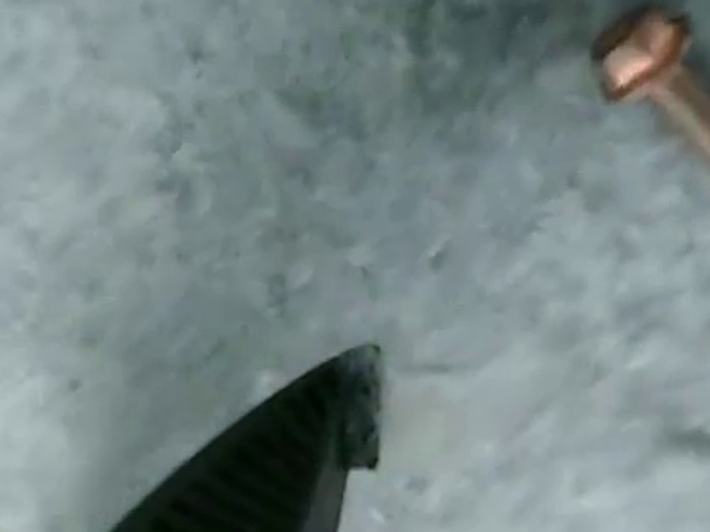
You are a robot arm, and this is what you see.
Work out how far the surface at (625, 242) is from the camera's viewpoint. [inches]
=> 6.6
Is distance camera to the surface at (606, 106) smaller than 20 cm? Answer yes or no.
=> Yes.
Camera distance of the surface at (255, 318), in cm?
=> 17.4
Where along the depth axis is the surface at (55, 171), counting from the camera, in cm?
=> 16.3
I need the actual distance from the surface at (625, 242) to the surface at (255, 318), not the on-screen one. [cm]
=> 8.4
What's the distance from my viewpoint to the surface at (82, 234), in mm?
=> 168
